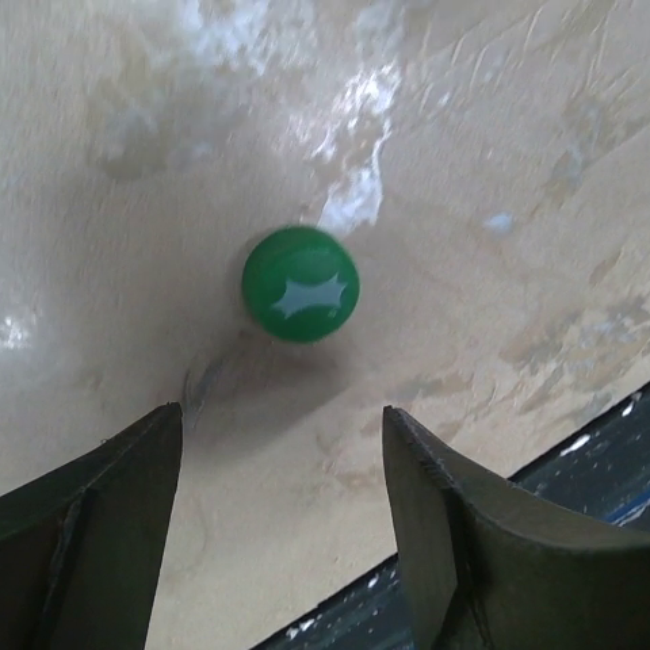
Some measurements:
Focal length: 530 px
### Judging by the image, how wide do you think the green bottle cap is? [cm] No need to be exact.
about 3 cm

